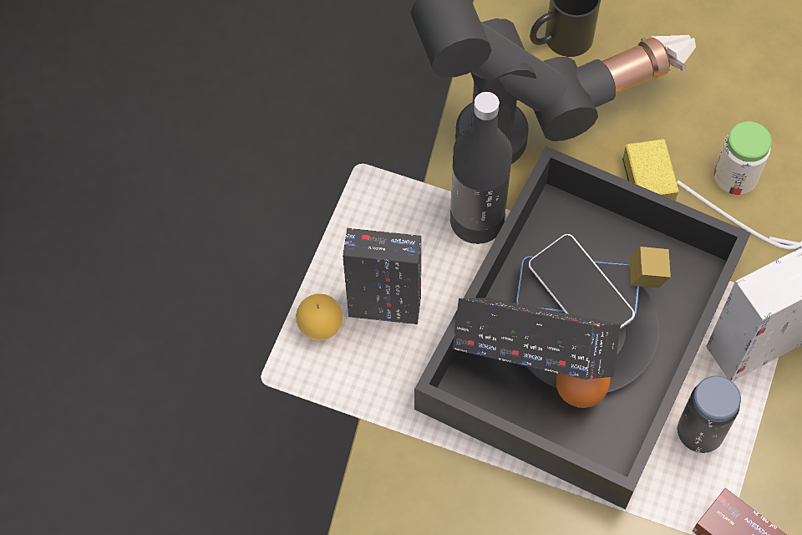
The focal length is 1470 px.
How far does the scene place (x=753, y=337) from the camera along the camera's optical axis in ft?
5.946

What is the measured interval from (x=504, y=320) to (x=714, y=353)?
30.6 cm

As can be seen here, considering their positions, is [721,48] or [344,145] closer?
[721,48]

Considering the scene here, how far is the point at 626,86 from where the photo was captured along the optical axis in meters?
2.014

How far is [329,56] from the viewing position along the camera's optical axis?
3.132 meters

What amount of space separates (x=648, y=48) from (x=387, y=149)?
1081mm

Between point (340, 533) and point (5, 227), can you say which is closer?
point (340, 533)

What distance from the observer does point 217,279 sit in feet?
9.511

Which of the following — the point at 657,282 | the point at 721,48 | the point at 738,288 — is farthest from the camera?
the point at 721,48

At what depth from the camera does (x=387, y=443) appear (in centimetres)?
191.3

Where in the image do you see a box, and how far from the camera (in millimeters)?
(536, 338), 1820 millimeters

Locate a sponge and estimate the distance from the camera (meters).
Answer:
[651,167], 2.047 meters

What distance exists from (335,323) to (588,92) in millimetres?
462

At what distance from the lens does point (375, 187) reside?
208.1cm

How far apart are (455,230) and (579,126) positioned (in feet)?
0.724

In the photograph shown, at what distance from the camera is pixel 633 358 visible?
76.60 inches

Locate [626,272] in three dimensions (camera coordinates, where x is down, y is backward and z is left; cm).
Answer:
(0.7, -195.4, -29.9)

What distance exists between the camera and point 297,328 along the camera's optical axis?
198.4cm

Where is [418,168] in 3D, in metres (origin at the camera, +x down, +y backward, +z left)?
(-0.202, -3.008, -0.037)
